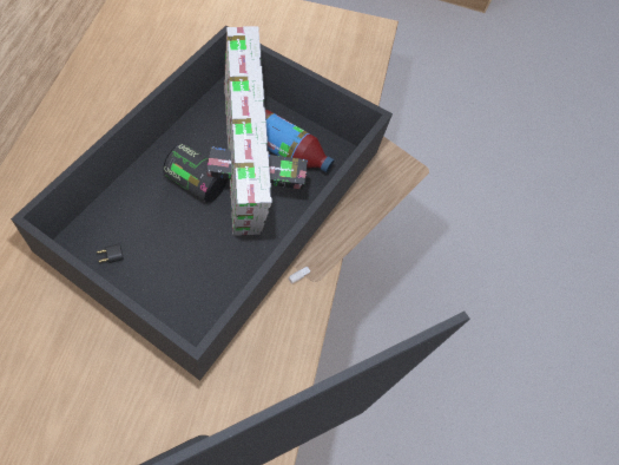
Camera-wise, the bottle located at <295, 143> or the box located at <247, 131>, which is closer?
the box
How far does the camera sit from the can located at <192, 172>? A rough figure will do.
about 100 centimeters
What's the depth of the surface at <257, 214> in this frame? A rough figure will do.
about 90 centimeters
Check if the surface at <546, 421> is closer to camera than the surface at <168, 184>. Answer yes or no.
no
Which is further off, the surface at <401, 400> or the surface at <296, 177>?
the surface at <401, 400>
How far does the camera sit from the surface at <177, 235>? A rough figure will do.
about 101 centimeters
